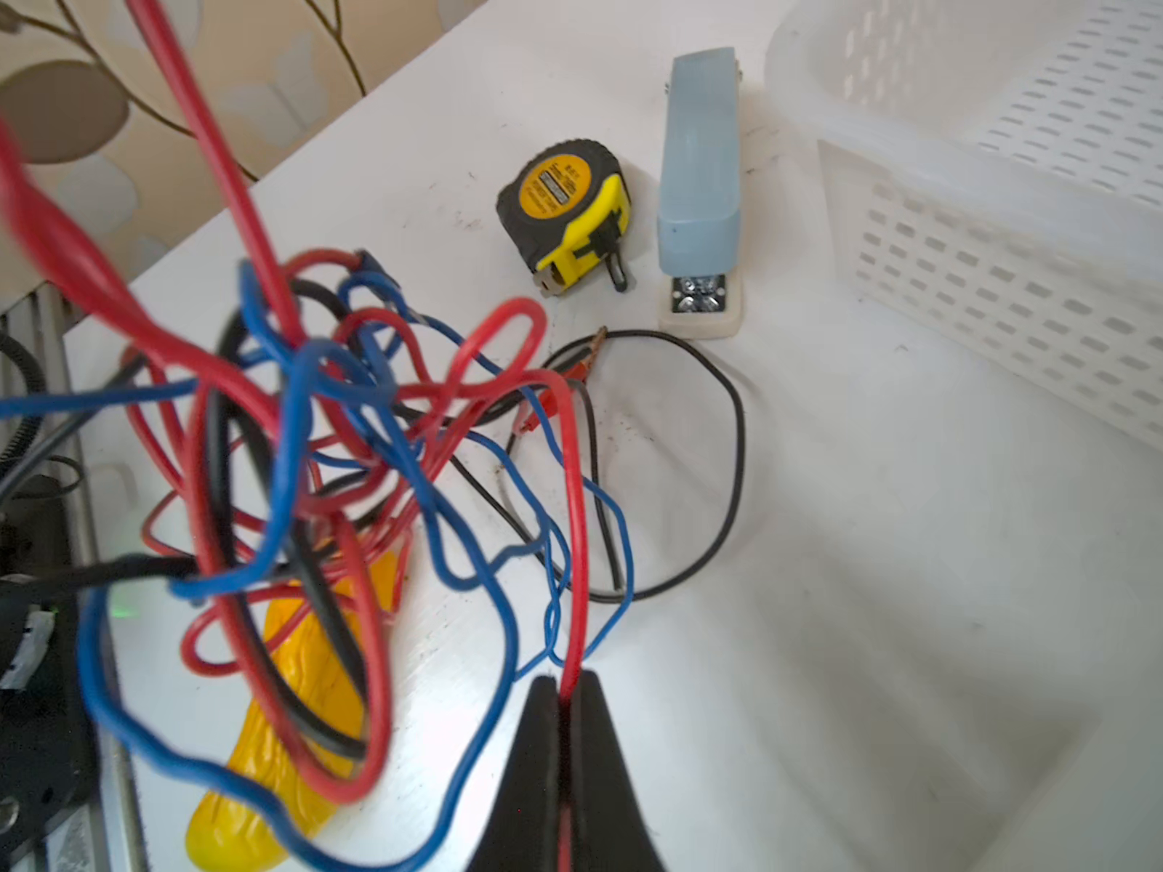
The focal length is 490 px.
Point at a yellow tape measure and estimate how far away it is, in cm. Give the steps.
Pixel: (567, 207)
Endpoints: (559, 144), (568, 288)
Span in pixels = √((568 - 559)² + (288 - 144)²) = 144 px
True span ≈ 7.6 cm
Distance = focal length × true span / span in pixels = 490 × 7.6 / 144 = 25.9 cm
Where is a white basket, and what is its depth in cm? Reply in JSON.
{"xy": [1027, 137], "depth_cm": 23.7}
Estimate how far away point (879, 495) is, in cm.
19.7
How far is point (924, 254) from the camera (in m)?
0.179
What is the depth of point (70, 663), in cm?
25.4
